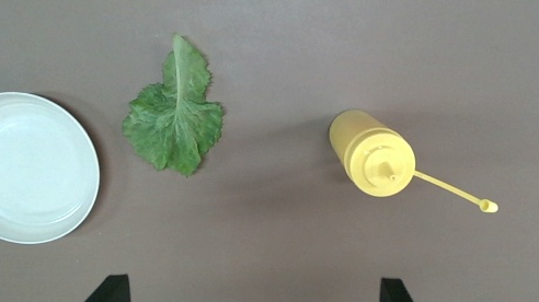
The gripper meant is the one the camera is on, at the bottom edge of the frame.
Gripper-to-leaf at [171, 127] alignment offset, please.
left 131 mm, up 25 mm
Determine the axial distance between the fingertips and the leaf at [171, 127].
374 mm
